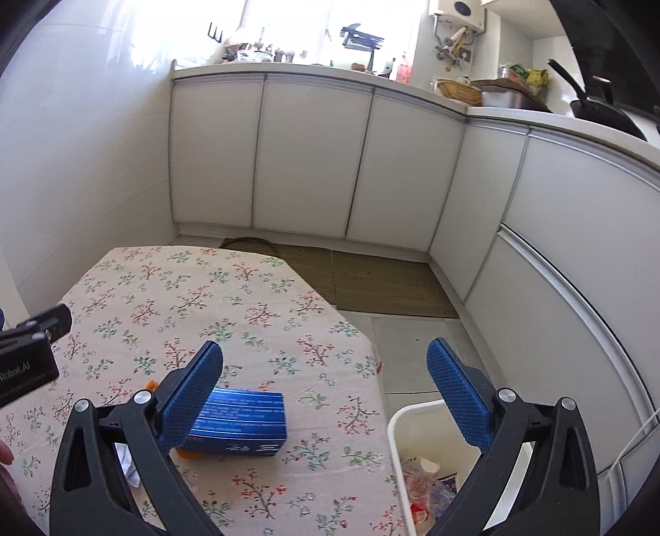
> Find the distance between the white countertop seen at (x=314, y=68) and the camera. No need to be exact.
About 69 cm.
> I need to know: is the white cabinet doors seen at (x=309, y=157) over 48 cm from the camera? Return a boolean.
True
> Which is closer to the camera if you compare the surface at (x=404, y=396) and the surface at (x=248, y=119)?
The surface at (x=404, y=396).
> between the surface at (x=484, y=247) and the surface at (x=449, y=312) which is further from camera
The surface at (x=449, y=312).
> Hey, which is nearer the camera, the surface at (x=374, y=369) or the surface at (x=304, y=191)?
The surface at (x=374, y=369).
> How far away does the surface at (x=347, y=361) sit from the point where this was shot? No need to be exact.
About 35 cm.
